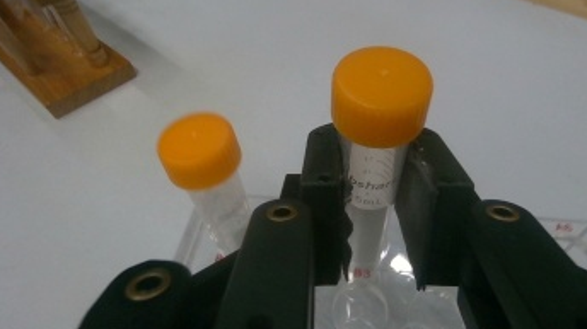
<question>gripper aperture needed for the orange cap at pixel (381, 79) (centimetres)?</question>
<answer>Around 1.6 centimetres across.</answer>
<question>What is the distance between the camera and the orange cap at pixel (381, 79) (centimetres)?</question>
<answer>6.3 centimetres.</answer>
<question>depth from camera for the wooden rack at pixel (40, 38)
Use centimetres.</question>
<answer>It's about 32.5 centimetres away.</answer>
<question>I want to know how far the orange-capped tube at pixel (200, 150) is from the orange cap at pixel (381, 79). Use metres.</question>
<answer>Approximately 0.057 metres.</answer>
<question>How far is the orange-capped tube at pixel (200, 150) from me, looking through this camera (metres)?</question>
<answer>Estimated at 0.097 metres.</answer>
